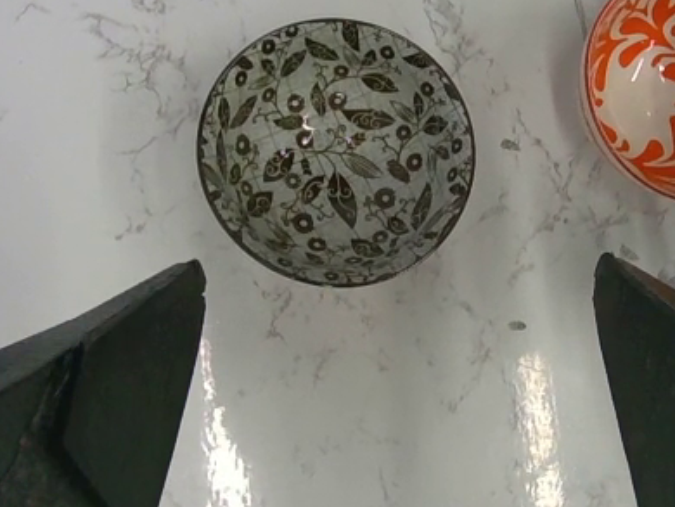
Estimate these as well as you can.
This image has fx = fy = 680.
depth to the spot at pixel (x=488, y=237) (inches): 13.6
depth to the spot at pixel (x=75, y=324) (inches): 4.4
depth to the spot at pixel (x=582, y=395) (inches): 13.4
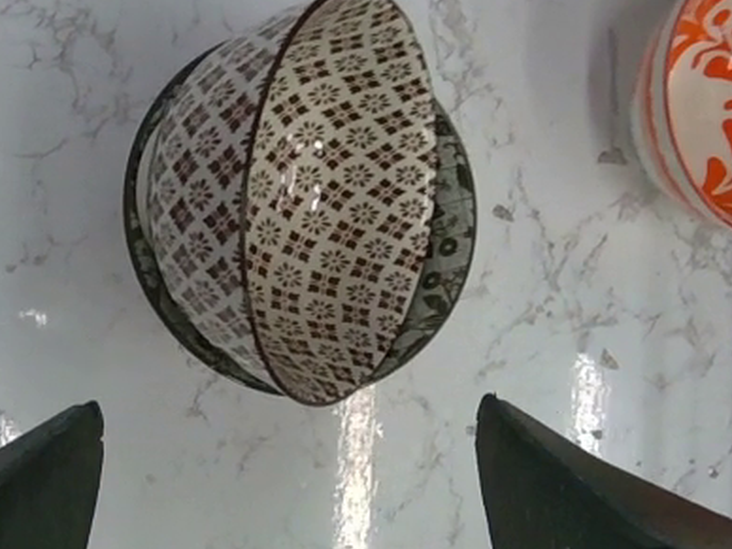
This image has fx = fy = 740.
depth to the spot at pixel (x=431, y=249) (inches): 10.6
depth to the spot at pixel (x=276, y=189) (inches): 10.2
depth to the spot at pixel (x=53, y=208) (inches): 10.3
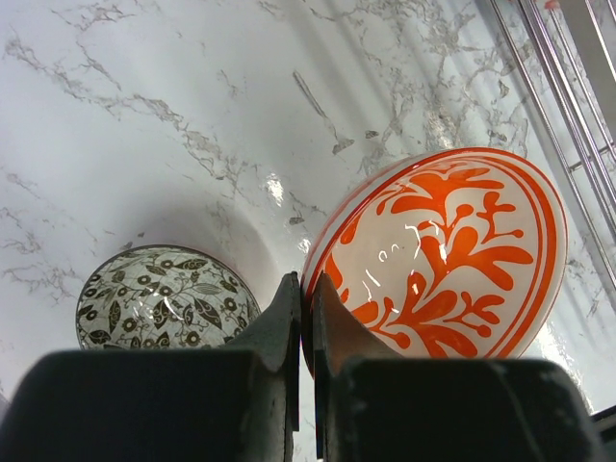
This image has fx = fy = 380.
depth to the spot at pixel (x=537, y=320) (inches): 6.4
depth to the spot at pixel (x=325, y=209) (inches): 10.7
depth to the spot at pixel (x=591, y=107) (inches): 10.0
